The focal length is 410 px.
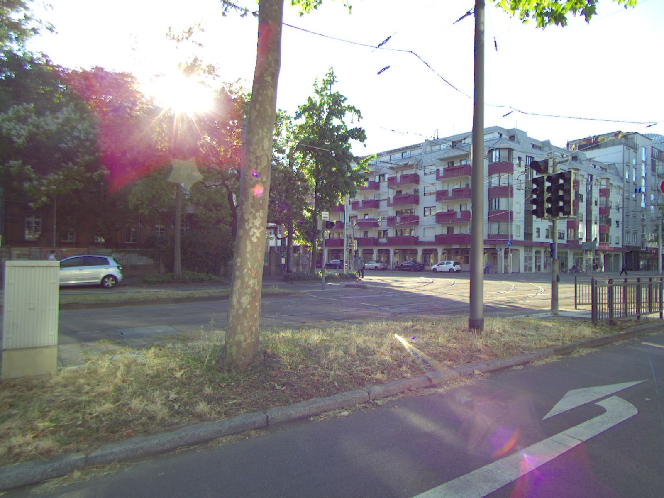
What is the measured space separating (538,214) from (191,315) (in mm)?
9343

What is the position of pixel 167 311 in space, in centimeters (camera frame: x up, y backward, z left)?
(-159, -1080, 436)

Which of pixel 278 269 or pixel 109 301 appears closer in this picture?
pixel 109 301

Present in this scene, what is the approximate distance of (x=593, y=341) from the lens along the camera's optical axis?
23.4ft

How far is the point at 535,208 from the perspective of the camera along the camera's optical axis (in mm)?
10904

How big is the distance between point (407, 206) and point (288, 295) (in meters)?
46.0

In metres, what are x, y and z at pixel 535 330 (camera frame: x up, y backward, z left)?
(-1.37, -7.13, -3.56)

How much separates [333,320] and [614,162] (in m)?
81.2

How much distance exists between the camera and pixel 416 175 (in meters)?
57.5

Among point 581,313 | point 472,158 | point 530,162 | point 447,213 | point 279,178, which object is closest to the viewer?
point 472,158

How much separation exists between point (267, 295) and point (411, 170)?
155ft

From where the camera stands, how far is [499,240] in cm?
4920

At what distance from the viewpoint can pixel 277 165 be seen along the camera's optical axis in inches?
1034

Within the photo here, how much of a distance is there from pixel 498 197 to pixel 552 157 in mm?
40434

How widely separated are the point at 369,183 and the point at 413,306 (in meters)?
50.8

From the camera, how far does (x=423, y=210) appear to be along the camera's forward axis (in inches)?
2264

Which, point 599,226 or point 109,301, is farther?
point 599,226

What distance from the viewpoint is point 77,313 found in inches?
403

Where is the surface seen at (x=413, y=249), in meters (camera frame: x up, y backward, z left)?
(-0.10, -62.71, -12.52)

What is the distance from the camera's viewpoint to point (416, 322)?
25.6 feet

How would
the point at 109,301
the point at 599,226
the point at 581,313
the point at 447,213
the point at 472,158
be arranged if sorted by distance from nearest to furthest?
the point at 472,158, the point at 581,313, the point at 109,301, the point at 447,213, the point at 599,226

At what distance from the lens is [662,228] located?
2101 inches

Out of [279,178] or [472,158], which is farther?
[279,178]
